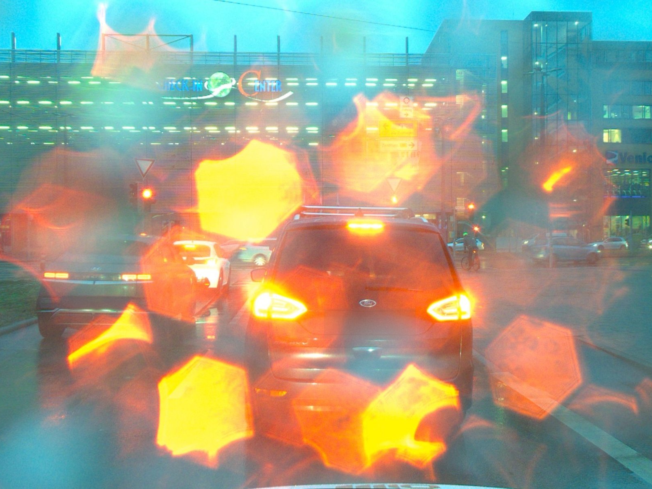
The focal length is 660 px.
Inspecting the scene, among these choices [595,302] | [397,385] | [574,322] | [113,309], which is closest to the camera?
[397,385]

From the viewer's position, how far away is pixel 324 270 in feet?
15.5

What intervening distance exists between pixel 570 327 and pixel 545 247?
28.1 meters

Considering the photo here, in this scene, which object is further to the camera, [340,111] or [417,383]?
[340,111]

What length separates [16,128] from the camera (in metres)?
81.5

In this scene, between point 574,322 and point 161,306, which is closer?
point 161,306

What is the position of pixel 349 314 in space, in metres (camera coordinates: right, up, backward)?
(0.17, -0.48, -4.71)

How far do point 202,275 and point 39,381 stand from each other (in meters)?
8.39

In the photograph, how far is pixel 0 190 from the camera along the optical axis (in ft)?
266

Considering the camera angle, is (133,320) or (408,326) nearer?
(408,326)

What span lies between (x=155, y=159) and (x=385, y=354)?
22739mm

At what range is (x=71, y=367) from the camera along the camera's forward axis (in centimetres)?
955

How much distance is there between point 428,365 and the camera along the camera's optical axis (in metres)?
4.71

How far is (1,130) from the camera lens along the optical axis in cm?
8117

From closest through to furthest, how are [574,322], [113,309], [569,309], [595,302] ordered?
[113,309] < [574,322] < [569,309] < [595,302]

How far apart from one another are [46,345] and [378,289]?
6700mm

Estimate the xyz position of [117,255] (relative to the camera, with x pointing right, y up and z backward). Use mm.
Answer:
(-3110, -152, -10001)

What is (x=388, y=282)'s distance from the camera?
4.73m

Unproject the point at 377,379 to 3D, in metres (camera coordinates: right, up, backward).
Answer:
(0.36, -0.91, -4.63)

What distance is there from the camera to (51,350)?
31.6 ft

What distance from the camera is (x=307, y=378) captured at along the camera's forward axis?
4.72 m

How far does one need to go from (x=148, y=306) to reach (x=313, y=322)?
584 centimetres

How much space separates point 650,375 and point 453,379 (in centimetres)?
421
